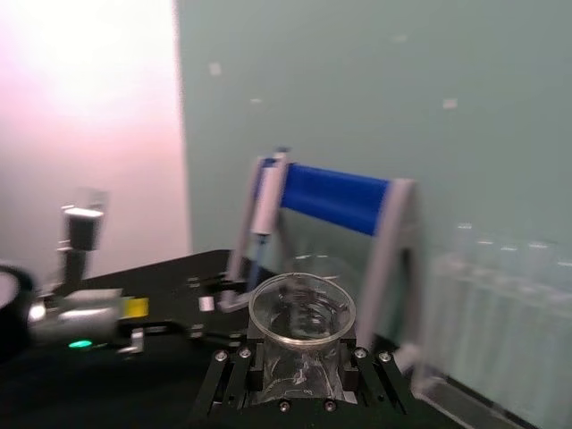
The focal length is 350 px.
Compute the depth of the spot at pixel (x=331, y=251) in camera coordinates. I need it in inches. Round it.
25 in
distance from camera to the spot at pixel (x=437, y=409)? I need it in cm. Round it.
42 cm
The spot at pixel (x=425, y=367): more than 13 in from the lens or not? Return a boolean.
True
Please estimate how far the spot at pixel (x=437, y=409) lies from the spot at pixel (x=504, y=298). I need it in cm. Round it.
15 cm
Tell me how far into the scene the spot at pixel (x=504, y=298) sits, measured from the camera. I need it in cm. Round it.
40 cm
